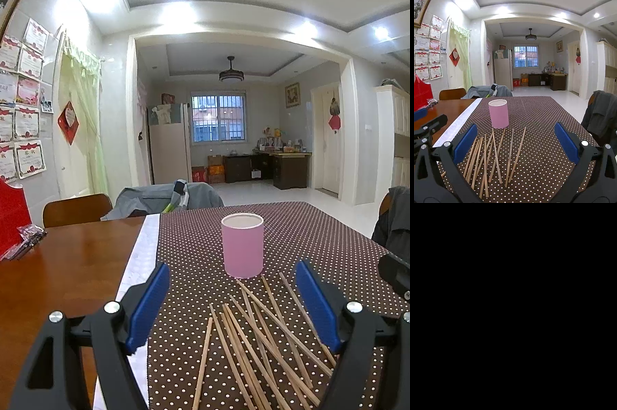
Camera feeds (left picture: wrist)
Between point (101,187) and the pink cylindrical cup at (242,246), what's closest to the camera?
The pink cylindrical cup at (242,246).
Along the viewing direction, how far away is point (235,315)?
0.29 m.
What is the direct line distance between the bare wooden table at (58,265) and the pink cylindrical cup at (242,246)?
0.49 m.
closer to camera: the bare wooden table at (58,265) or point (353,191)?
The bare wooden table at (58,265).
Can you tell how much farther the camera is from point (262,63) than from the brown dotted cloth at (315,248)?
2.98 m.
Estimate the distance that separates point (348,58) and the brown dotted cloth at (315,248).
3.30 m.
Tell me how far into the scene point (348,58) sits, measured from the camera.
2.00 m.
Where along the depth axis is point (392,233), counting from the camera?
0.58 m.
